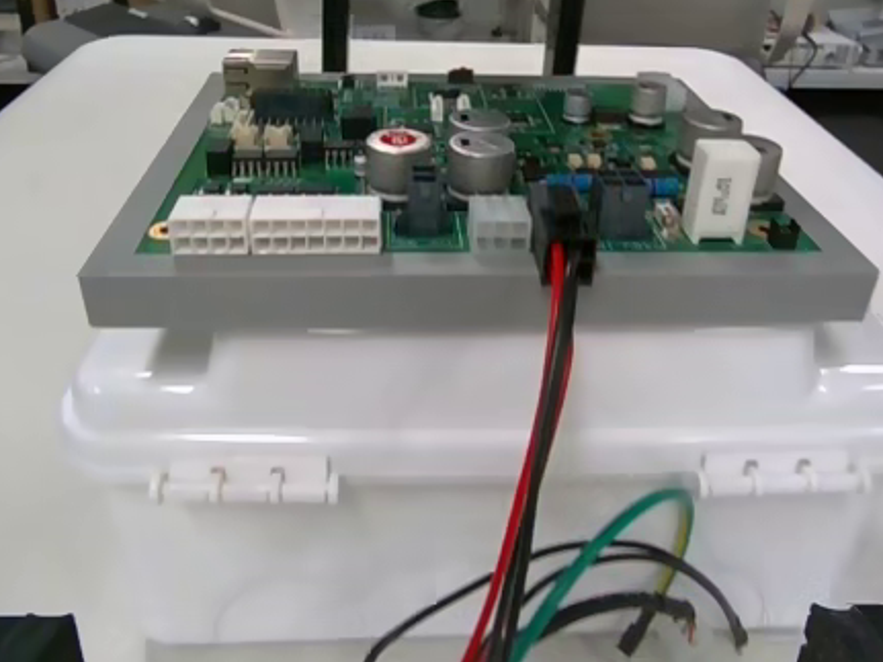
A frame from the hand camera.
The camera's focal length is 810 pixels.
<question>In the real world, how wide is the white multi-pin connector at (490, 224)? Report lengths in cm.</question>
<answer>1.5 cm.</answer>
